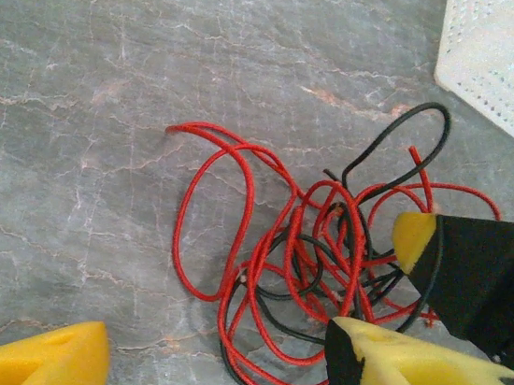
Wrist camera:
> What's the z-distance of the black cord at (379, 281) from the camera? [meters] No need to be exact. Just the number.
0.24
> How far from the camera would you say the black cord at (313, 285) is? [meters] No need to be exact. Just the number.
0.22
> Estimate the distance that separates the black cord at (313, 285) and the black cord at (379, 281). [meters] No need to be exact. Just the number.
0.06
